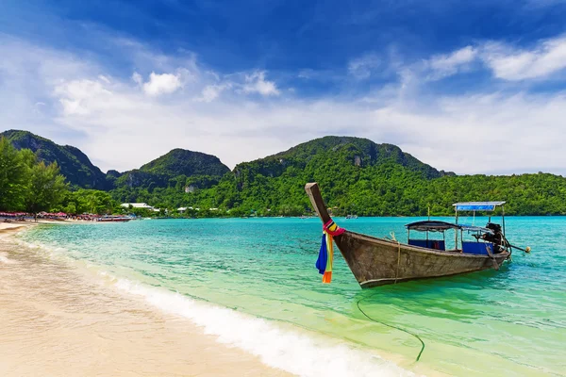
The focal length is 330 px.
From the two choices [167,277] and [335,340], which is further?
[167,277]

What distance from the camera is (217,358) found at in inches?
196

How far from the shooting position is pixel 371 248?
32.2ft

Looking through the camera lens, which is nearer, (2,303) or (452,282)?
(2,303)

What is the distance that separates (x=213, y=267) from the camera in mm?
16219

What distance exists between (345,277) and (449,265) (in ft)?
12.6

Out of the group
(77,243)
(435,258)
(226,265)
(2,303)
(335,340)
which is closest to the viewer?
(335,340)

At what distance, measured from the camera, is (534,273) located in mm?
14719

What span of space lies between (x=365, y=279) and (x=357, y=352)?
15.7ft

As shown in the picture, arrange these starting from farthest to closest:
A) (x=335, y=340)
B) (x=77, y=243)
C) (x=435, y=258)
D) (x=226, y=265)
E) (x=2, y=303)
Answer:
1. (x=77, y=243)
2. (x=226, y=265)
3. (x=435, y=258)
4. (x=2, y=303)
5. (x=335, y=340)

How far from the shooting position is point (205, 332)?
20.6ft

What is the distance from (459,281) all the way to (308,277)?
5.73 metres

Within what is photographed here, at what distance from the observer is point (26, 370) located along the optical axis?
168 inches

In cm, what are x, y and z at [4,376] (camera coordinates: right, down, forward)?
(-347, 234, 409)

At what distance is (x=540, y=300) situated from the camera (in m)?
9.99

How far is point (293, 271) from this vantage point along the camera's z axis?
14.7m

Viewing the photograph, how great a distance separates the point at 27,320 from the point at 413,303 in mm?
9116

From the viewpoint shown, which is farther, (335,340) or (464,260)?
(464,260)

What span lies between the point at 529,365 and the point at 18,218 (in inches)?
3044

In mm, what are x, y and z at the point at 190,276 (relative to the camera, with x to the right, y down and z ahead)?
(-3808, 3615, 13477)

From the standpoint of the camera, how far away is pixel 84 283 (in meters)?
10.9

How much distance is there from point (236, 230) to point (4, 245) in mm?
35695

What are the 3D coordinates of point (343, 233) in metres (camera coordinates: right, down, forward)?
(1.72, 1.27, 9.32)
